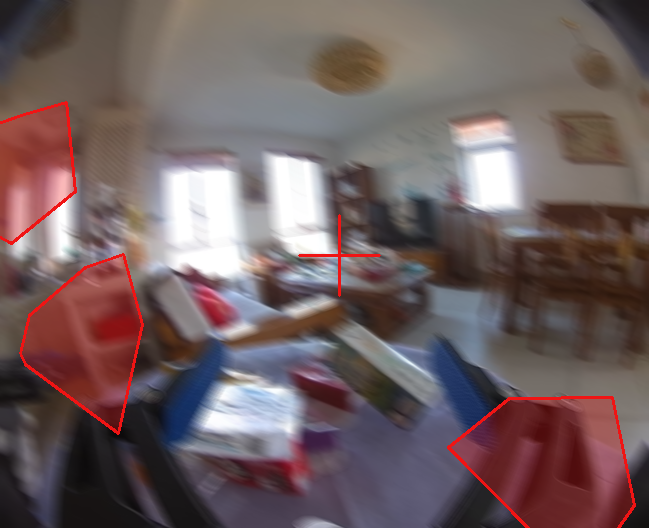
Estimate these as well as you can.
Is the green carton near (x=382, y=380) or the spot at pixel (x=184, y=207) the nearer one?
green carton near (x=382, y=380)

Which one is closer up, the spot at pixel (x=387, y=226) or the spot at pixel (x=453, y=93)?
spot at pixel (x=453, y=93)

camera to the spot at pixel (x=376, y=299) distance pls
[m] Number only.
1.81

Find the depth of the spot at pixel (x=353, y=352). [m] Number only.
0.25

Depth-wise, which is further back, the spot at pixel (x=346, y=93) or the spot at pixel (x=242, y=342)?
spot at pixel (x=346, y=93)

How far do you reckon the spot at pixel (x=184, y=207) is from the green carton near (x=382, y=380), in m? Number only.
3.51

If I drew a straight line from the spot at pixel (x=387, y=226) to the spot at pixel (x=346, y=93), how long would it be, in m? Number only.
2.13

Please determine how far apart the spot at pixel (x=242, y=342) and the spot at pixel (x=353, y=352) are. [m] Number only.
0.77

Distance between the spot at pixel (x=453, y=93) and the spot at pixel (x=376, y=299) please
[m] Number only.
3.12

